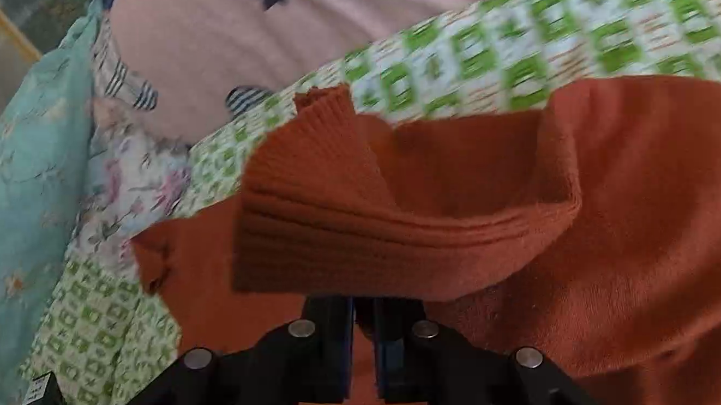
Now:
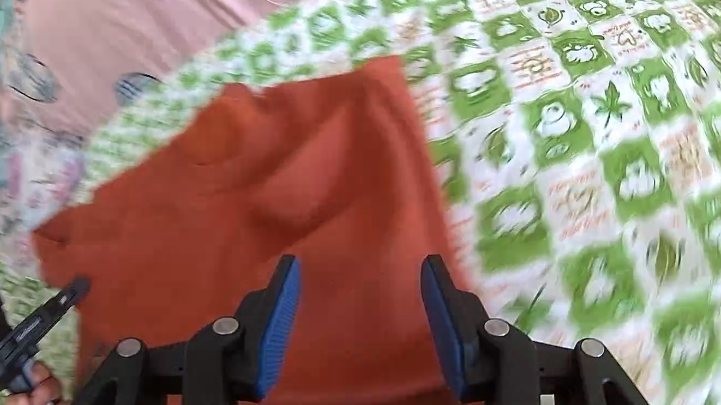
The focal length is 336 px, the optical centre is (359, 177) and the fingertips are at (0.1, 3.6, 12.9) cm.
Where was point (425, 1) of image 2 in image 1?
[586, 28]
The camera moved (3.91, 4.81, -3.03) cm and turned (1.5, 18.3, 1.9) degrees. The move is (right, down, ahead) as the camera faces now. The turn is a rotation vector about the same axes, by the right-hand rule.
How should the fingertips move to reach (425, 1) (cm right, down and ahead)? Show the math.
Match in image 1: (586, 28)
Lens distortion: too large to triangulate
Estimated depth ≈ 27.4 cm
Right of the camera ≈ 6.1 cm
Down from the camera ≈ -16.2 cm
From the fingertips = (right, down, depth) − fingertips = (6.1, -16.2, 27.4) − (0.1, 3.6, 12.9) = (6.0, -19.8, 14.5) cm
Would closing now pinch that exact spot? no
